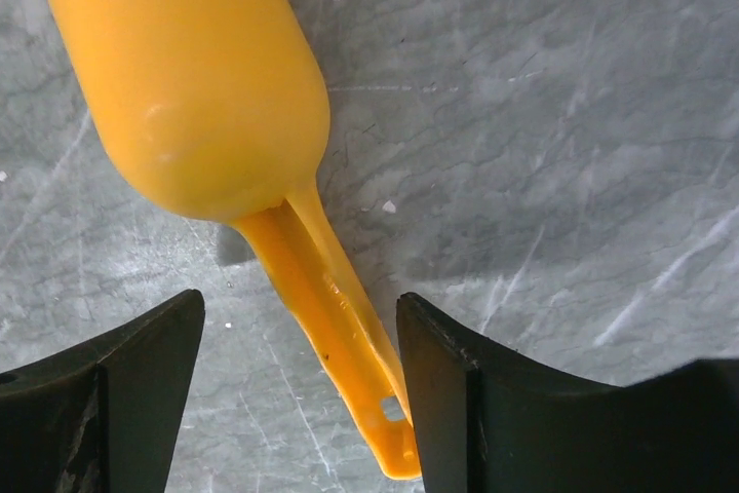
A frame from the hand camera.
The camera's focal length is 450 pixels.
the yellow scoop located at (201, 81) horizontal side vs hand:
Left.
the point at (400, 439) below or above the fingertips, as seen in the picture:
Below.
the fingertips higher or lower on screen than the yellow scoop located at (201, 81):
Lower.
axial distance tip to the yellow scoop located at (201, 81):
0.9 centimeters.
